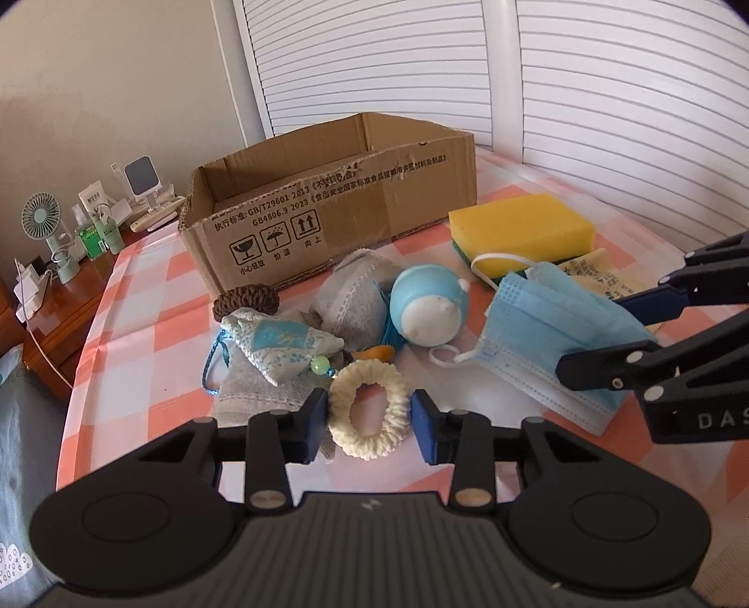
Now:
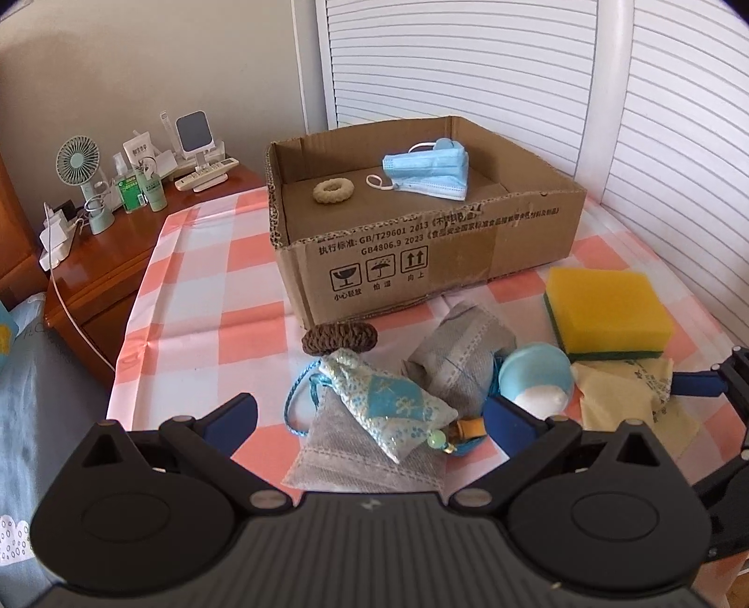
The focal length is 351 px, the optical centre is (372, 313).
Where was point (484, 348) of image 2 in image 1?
[369, 282]
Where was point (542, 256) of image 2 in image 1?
[444, 206]
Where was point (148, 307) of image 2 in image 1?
[101, 321]
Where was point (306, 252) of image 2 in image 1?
[205, 231]
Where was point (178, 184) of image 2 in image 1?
[133, 226]
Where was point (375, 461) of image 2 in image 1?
[267, 396]
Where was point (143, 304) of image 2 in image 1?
[98, 320]
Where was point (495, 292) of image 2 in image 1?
[400, 247]
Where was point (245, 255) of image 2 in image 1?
[181, 265]
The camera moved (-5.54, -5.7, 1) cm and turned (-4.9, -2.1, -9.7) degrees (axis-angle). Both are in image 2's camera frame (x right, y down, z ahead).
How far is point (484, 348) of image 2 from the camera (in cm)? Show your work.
Same point in image 1: (369, 282)
Lens distortion: small
With the camera's turn undone = (369, 282) rotated by (4.9, 2.1, 9.7) degrees = (390, 253)
Shift in y = 253 − 348 = -95 px
Pixels from centre = 253 − 313 = -60 px
Depth = (focal length × move down − pixels from centre × move ahead) / shift = (351 × (-5.7) − (-60) × 1) / (-95) = (-2000.7 − (-60)) / (-95) = -1940.7 / (-95) = 20.4 cm
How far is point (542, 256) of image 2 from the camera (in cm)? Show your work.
Same point in image 1: (444, 206)
Lens distortion: too large to triangulate
Estimated depth ≈ 27.7 cm
